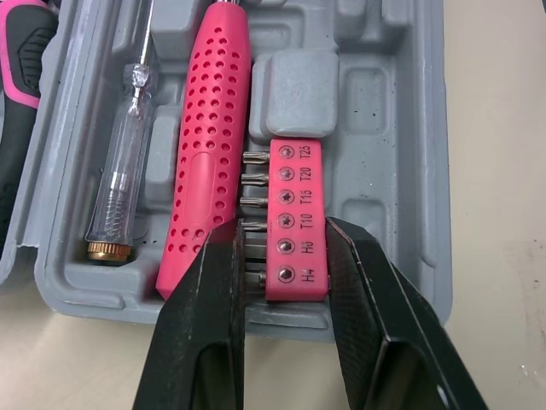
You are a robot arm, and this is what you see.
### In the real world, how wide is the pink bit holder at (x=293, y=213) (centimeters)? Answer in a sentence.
The real-world width of the pink bit holder at (x=293, y=213) is close to 1.6 cm.

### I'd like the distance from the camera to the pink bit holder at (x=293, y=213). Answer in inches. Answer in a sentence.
Along the camera's viewing axis, the pink bit holder at (x=293, y=213) is 3.8 in out.

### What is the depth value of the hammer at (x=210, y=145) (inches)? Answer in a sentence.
From where the picture was taken, the hammer at (x=210, y=145) is about 4.1 in away.

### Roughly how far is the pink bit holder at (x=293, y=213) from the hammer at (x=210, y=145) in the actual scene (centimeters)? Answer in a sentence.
Between the pink bit holder at (x=293, y=213) and the hammer at (x=210, y=145), the distance is 3.4 cm.

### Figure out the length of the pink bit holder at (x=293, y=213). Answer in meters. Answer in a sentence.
The longest visible dimension of the pink bit holder at (x=293, y=213) is 0.047 m.

